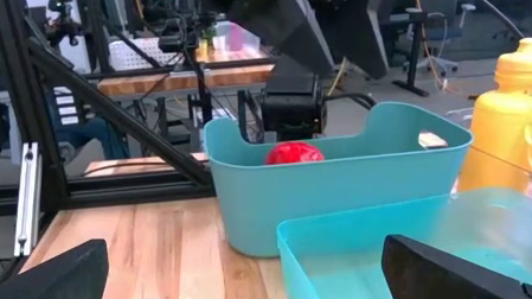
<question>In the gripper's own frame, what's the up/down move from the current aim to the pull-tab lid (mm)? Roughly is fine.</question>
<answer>Up by 43 mm.</answer>
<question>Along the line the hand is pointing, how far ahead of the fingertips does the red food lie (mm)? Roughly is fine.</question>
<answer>348 mm.</answer>
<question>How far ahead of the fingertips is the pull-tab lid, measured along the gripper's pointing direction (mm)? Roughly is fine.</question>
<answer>311 mm.</answer>
